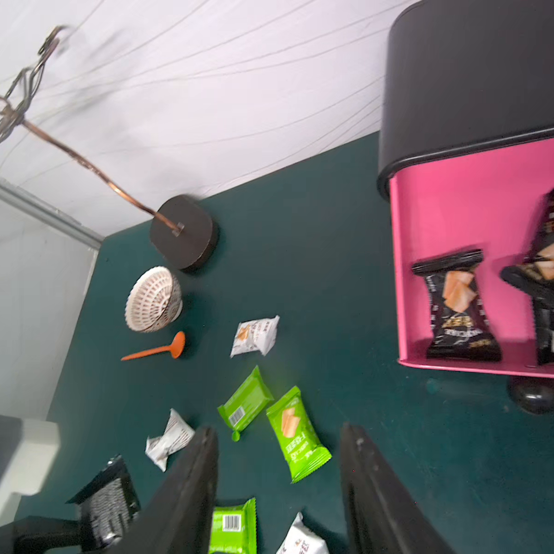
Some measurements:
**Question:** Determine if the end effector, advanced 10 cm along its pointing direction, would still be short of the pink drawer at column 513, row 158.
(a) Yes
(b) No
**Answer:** a

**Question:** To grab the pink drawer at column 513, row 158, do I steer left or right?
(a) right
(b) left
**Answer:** a

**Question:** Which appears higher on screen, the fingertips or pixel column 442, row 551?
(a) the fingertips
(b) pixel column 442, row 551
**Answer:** a

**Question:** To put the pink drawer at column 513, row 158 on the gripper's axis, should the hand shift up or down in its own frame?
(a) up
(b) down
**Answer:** a

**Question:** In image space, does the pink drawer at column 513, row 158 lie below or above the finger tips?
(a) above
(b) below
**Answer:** a

